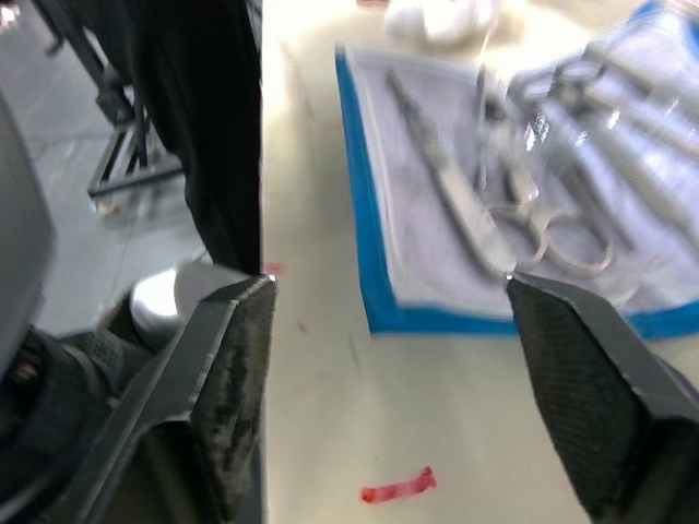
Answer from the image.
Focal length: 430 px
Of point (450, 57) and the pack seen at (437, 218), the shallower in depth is the pack seen at (437, 218).
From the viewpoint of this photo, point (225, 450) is 64 millimeters away.
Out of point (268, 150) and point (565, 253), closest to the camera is point (565, 253).
